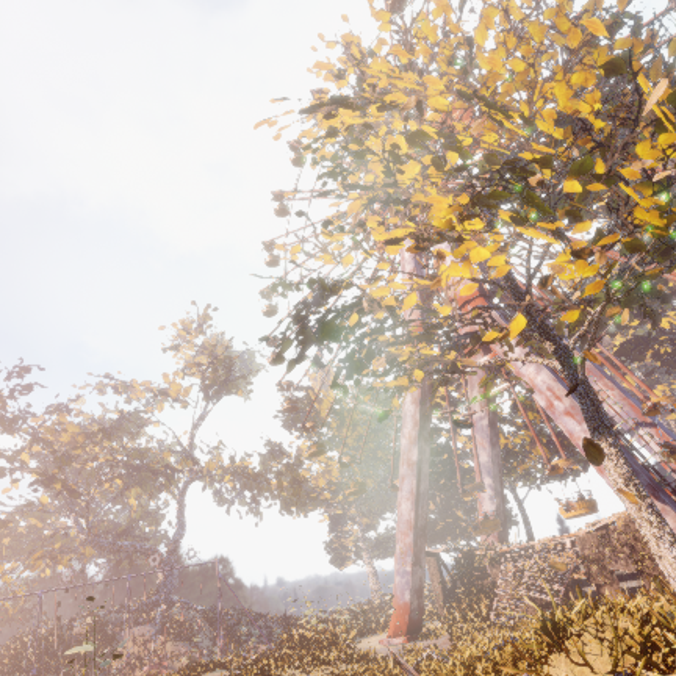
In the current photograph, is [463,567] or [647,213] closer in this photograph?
[647,213]

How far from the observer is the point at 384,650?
76.4 feet

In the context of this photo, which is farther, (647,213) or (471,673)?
(471,673)

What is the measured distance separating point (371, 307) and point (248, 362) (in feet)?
166

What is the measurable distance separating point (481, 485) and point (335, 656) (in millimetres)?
12397

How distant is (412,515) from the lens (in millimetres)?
27911

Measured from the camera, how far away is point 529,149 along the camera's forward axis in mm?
10882

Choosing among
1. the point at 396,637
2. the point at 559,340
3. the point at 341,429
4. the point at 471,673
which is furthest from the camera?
the point at 341,429

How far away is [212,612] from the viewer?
143 ft

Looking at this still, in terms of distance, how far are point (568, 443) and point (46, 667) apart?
42.2m

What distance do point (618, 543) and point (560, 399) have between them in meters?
6.35

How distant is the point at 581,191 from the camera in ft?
38.7

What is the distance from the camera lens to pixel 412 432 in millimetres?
29228

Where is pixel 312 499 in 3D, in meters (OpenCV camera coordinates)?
(-3.59, 20.65, 64.61)

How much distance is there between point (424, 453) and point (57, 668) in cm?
3126

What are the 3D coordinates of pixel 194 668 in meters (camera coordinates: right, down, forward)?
(-6.54, 14.88, 22.50)

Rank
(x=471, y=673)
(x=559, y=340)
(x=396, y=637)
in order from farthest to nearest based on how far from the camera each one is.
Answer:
1. (x=396, y=637)
2. (x=559, y=340)
3. (x=471, y=673)

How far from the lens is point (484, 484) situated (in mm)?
30986

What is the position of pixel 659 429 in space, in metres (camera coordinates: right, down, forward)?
(15.93, 4.53, 26.59)

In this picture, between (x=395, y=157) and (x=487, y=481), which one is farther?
(x=487, y=481)

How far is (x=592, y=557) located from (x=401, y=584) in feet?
30.9

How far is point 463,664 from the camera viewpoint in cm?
1214

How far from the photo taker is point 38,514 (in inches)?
2371
